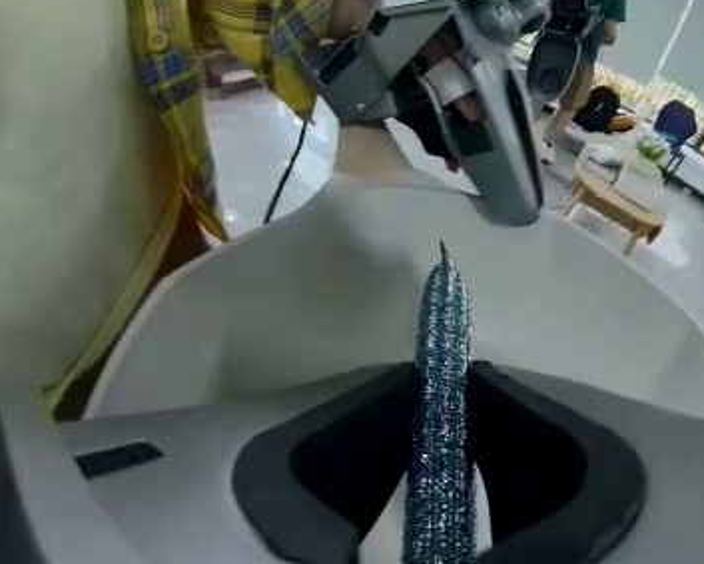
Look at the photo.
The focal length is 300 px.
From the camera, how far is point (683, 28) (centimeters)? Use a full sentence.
Looking through the camera, point (683, 28) is about 98.2 centimeters away.
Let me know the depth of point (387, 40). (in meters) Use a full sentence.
The camera is separated from point (387, 40) by 0.114 meters.
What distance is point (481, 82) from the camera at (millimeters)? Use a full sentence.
Point (481, 82) lies at roughly 115 millimeters from the camera.
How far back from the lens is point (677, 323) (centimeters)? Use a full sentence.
Point (677, 323) sits 11.8 centimeters from the camera.
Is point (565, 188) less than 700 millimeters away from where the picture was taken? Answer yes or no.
no
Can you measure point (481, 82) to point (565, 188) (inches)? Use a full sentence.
The estimated distance from point (565, 188) to point (481, 82) is 84.5 inches.
